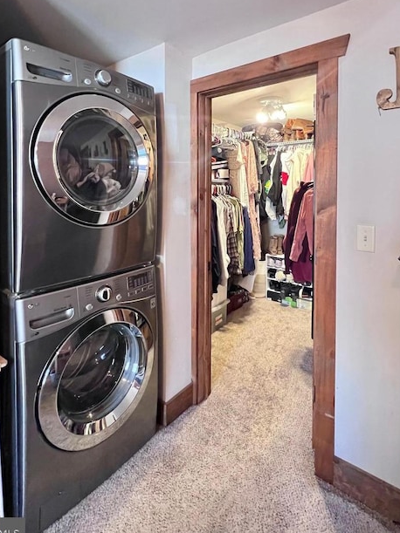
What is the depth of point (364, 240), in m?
1.38
